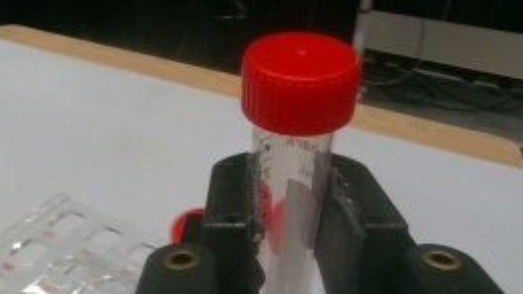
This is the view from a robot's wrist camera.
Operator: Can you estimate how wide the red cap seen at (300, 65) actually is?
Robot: 0.7 inches.
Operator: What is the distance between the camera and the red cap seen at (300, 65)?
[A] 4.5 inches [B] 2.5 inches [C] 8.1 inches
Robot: B
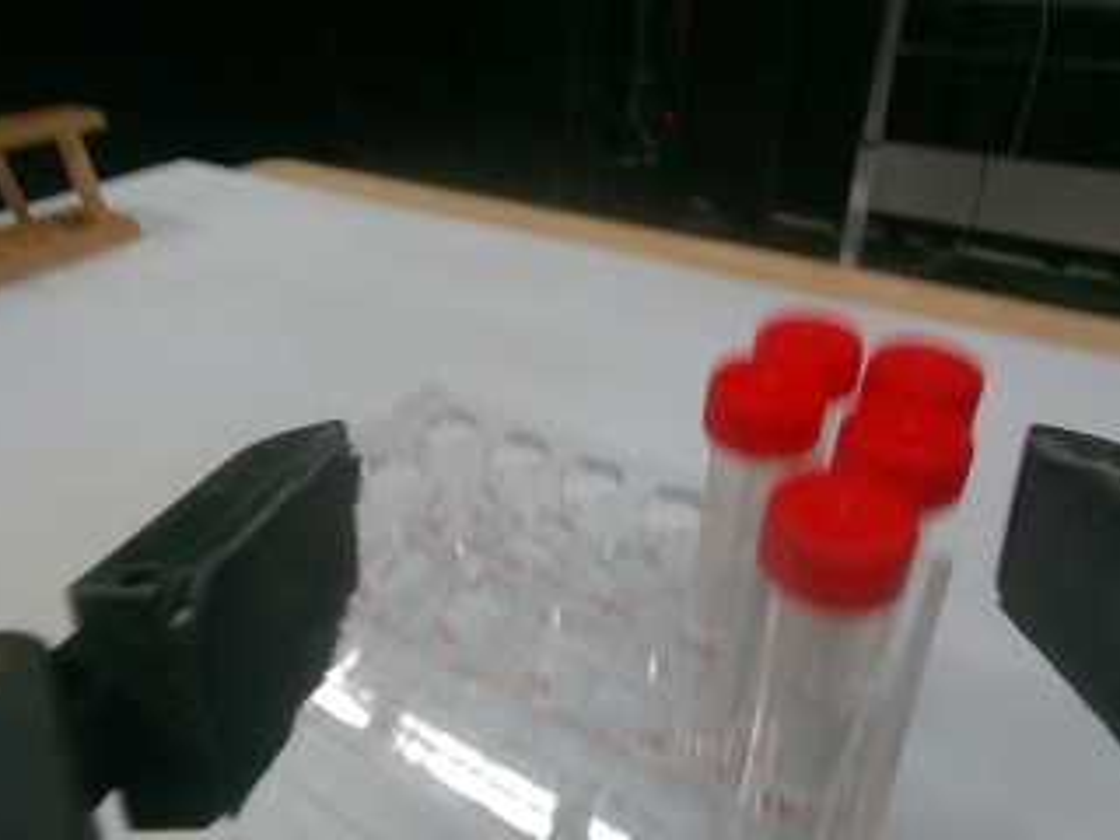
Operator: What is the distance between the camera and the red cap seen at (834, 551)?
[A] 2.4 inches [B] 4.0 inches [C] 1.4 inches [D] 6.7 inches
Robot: B
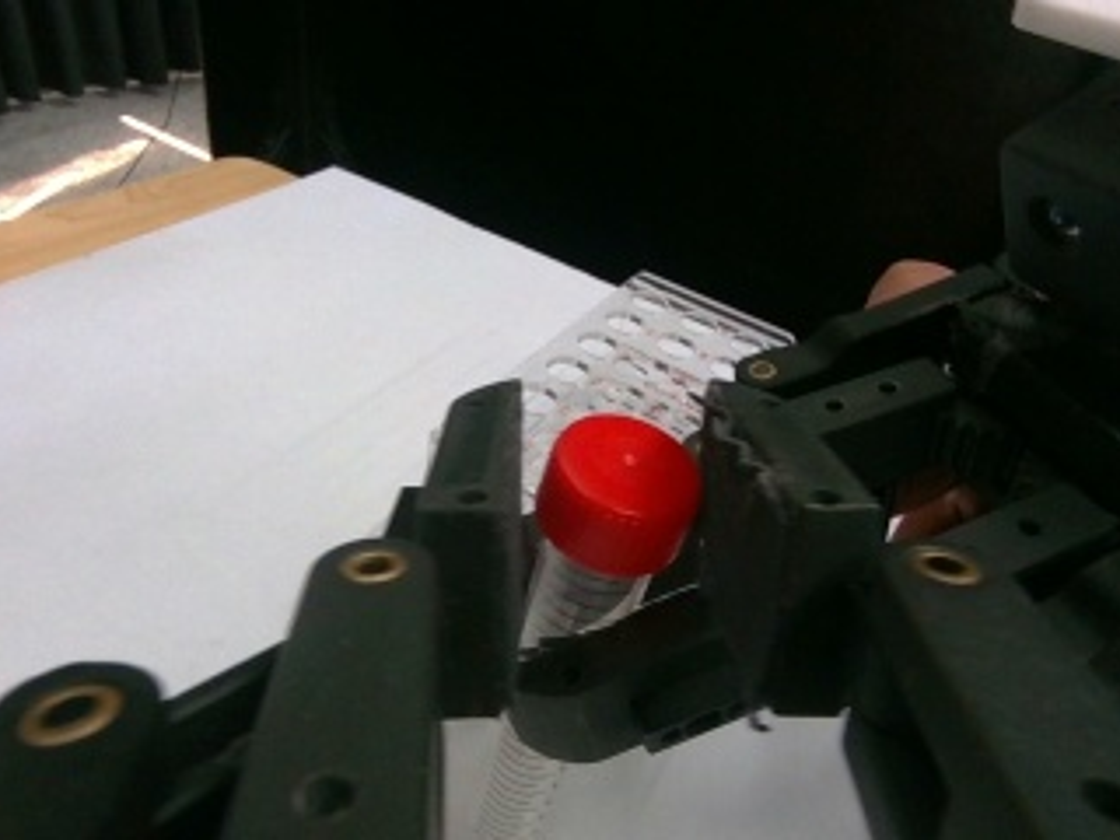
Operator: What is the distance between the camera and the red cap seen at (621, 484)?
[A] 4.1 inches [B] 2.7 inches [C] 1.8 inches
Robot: A
